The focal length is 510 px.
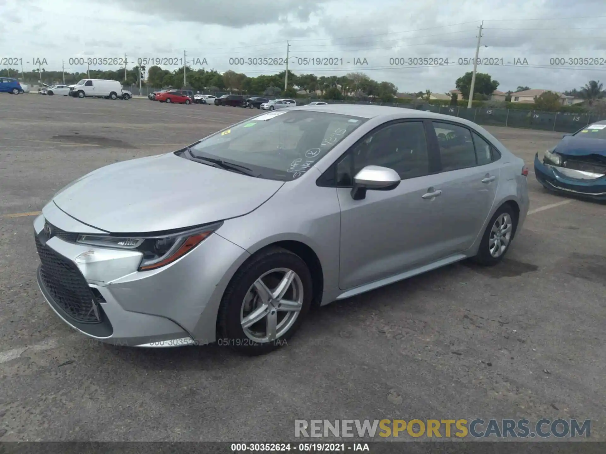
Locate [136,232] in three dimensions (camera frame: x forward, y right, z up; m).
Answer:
(2.83, -0.92, -0.03)

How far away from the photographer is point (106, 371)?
3074mm

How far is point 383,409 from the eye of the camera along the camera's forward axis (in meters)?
2.90

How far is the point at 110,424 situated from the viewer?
8.66 feet

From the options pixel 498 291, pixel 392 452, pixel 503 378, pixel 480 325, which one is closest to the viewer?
pixel 392 452

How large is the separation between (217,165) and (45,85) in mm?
68710

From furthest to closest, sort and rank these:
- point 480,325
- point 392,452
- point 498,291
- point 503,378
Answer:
point 498,291
point 480,325
point 503,378
point 392,452

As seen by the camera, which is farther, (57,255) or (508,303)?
(508,303)

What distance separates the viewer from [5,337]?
3.34 meters

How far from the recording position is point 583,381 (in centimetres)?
332

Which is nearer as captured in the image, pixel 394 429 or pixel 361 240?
pixel 394 429

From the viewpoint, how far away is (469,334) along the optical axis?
12.6 feet

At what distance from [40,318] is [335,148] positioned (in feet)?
7.91

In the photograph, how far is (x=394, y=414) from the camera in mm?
2875

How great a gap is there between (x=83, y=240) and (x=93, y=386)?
0.84 m

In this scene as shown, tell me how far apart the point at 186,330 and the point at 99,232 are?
0.74 m

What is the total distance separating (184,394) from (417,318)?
77.2 inches

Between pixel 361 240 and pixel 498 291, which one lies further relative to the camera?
pixel 498 291

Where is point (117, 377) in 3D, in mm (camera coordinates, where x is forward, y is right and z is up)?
(3025, -1094, -891)

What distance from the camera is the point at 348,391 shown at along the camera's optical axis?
3.04 m

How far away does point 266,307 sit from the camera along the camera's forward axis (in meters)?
3.24

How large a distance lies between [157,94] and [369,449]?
2230 inches

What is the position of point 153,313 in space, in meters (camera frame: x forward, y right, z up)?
(2.85, -0.83, -0.48)
